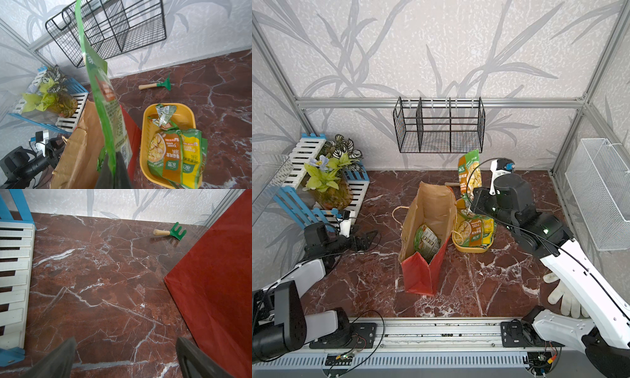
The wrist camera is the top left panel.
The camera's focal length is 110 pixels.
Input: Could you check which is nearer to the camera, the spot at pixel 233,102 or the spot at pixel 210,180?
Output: spot at pixel 210,180
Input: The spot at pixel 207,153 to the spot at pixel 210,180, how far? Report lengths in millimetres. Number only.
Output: 67
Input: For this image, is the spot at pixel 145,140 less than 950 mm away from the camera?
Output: Yes.
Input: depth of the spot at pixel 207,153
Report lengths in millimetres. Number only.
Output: 368
